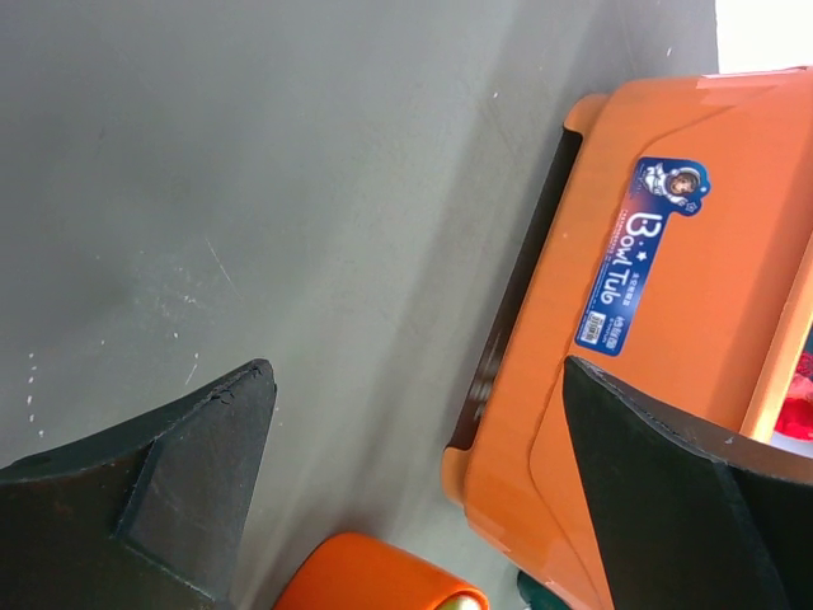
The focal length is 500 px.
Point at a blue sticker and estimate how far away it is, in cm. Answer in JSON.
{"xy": [667, 187], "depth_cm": 28.2}
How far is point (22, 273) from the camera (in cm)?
13.8
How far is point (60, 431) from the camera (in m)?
0.157
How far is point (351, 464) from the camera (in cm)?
27.4
